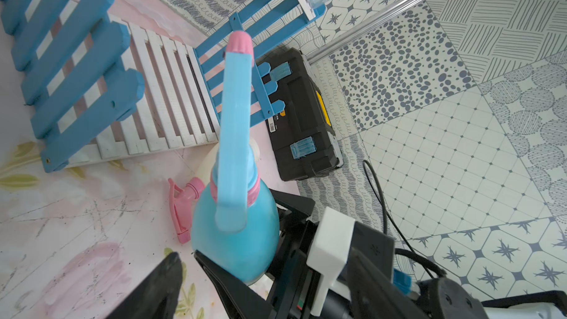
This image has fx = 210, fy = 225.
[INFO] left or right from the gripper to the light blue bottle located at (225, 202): Left.
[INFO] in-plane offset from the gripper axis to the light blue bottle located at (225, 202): 17 mm left, 26 mm up.
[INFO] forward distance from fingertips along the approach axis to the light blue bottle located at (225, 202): 8 mm.
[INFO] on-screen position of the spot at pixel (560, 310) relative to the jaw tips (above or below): Below.
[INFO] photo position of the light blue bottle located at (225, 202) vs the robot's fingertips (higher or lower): Higher.
